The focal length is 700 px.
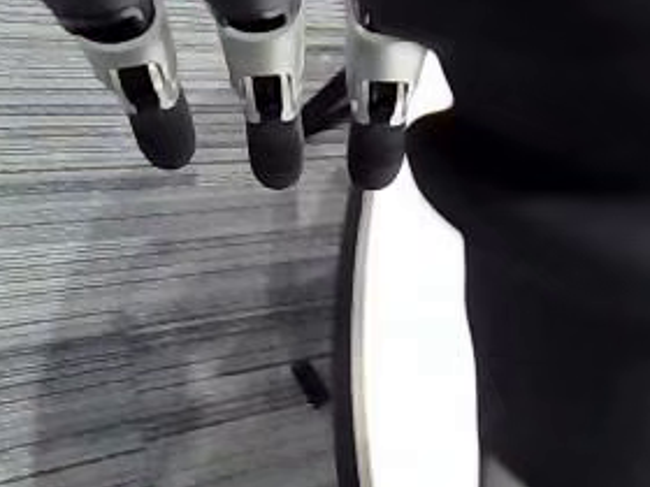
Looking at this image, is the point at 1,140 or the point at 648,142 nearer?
the point at 648,142

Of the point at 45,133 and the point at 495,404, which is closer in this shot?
the point at 495,404

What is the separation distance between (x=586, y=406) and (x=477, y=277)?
0.016m

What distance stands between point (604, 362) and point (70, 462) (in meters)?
0.562

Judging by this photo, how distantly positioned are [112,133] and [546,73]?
611 millimetres

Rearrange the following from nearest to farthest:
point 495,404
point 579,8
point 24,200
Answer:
point 579,8, point 495,404, point 24,200

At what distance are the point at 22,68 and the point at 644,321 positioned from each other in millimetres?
635

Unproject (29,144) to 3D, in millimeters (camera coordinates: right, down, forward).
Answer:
(-252, -83, 591)

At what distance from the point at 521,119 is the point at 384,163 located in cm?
11.4

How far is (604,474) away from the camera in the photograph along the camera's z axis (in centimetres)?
6.8

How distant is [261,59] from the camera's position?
152mm

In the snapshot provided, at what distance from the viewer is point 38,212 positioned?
0.582 m

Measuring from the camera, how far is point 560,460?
0.071 metres

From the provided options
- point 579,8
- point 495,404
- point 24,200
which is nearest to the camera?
point 579,8

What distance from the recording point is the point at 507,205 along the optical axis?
2.48 inches

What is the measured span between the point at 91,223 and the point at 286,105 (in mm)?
463

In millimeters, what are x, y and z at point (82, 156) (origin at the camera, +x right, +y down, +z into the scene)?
(-213, -76, 609)

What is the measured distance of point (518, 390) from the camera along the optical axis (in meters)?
0.072

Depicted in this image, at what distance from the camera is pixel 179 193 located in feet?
2.103

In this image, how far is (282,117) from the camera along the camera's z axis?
182mm

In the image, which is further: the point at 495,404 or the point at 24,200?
the point at 24,200

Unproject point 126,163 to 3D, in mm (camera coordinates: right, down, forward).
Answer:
(-178, -71, 624)

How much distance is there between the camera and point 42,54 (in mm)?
613
